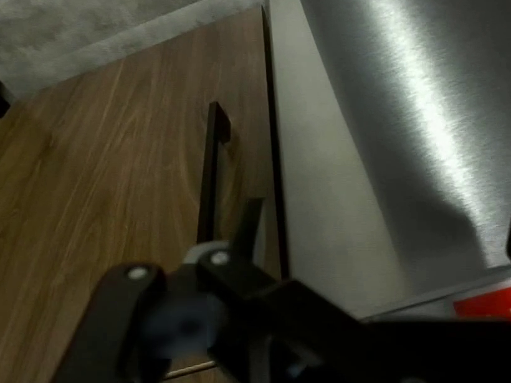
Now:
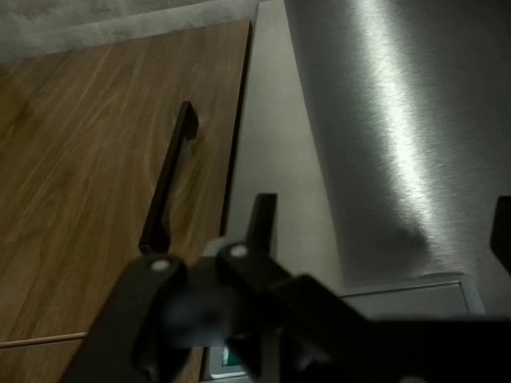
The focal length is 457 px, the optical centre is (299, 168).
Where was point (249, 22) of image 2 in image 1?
[261, 7]
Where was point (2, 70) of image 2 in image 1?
[20, 106]
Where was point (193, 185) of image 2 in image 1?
[238, 192]
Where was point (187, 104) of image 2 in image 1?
[214, 105]
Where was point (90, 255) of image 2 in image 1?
hidden
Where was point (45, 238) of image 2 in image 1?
[92, 275]
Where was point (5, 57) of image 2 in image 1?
[21, 92]
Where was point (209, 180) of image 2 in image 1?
[255, 183]
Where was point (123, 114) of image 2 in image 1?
[148, 129]
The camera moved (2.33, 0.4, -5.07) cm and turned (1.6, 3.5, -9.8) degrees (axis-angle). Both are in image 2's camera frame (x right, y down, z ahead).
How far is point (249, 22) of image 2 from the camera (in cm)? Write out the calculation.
Match in image 1: (261, 7)
Lens distortion: small
Without the rotation = (261, 7) rotated by (-1.6, -3.5, 9.8) degrees = (260, 14)
Disparity in x = 260 - 249 = 11 px
Pixels from centre = 260 - 299 = -39 px
Depth = (focal length * move right - pixels from centre * move ahead) / disparity = (457 * 2.33 - (-39) * (-5.07)) / 11 = (1064.81 - 197.73) / 11 = 867.08 / 11 = 78.8 cm
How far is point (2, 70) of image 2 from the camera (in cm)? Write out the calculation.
Match in image 1: (20, 106)
Lens distortion: small
Without the rotation = (20, 106) rotated by (-1.6, -3.5, 9.8) degrees = (-4, 66)
Disparity in x = -4 - 2 = -6 px, too small to triangulate
Depth by eye ≈ 80.4 cm
